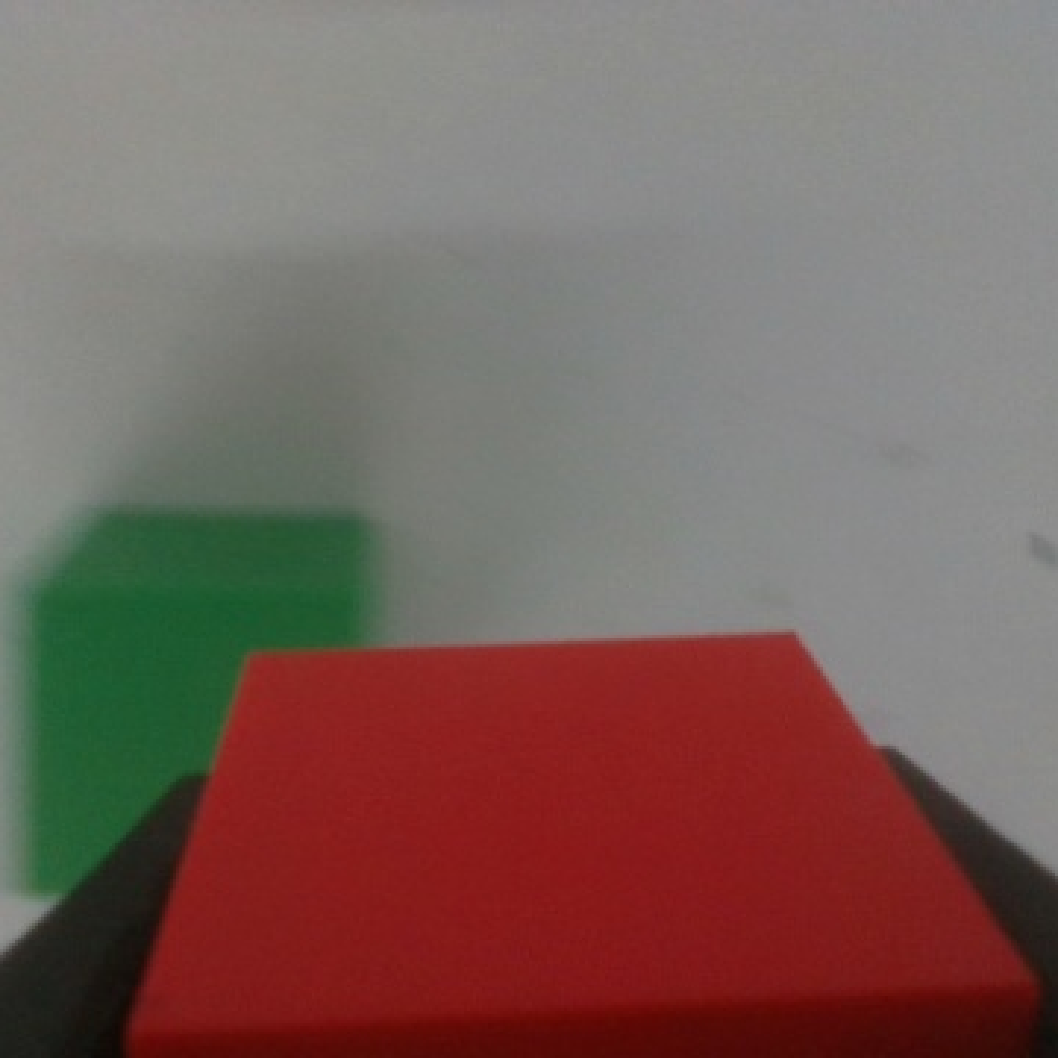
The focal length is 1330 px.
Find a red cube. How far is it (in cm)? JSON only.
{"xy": [559, 850], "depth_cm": 8.6}
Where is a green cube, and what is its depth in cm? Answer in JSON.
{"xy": [174, 592], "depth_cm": 19.2}
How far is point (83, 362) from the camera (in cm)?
22.6
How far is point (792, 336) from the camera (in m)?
0.241
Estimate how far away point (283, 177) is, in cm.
22.4
